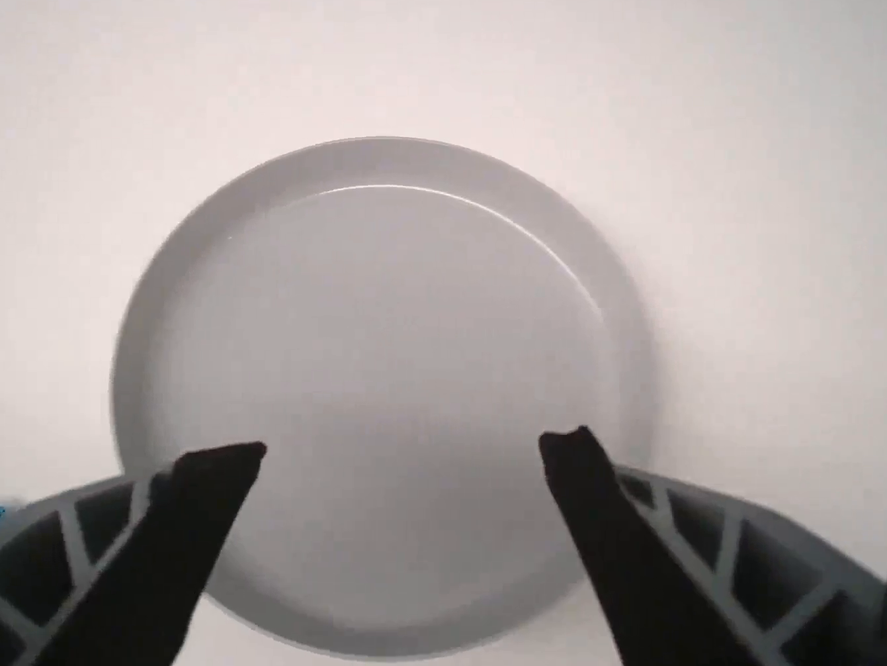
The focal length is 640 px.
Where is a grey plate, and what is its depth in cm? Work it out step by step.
Pixel: (386, 308)
Endpoints: (250, 622), (507, 165)
Size in pixels = sqrt((507 - 250)^2 + (622 - 165)^2) = 524 px
True size ≈ 18.6 cm
Distance = focal length * true size / size in pixels = 640 * 18.6 / 524 = 22.7 cm
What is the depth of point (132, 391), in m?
0.214
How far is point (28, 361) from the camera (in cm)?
23.1
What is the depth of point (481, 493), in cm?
21.5
